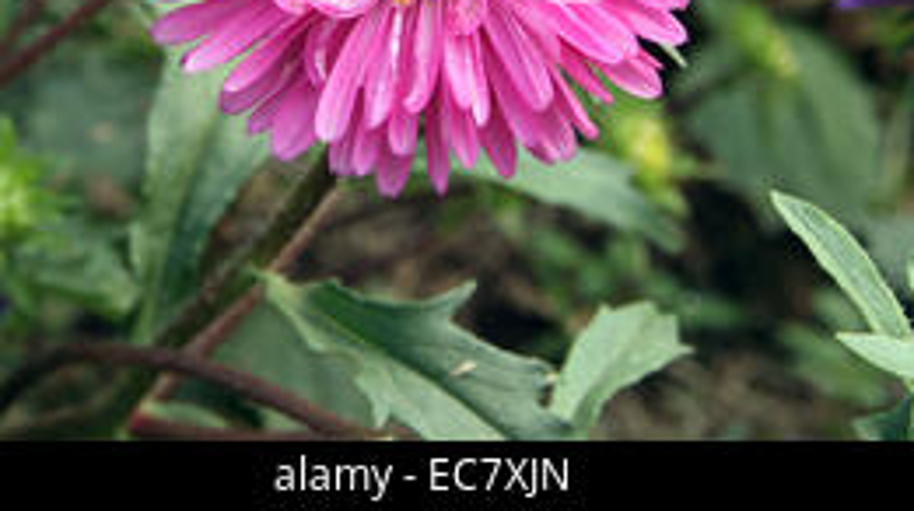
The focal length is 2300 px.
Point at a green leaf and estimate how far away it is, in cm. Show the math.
Position in the image: (421, 362)
Edges: (267, 288), (569, 432)
Span in pixels = sqrt((569 - 267)^2 + (432 - 288)^2) = 335 px
Physical span ≈ 3.9 cm
Depth = focal length * physical span / span in pixels = 2300 * 3.9 / 335 = 26.8 cm
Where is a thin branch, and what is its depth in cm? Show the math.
Position in the image: (155, 369)
Edges: (5, 379), (376, 435)
Span in pixels = sqrt((376 - 5)^2 + (435 - 379)^2) = 375 px
Physical span ≈ 4.7 cm
Depth = focal length * physical span / span in pixels = 2300 * 4.7 / 375 = 28.8 cm
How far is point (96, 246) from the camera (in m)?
0.317
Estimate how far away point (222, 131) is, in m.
0.315
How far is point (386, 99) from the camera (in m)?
0.245
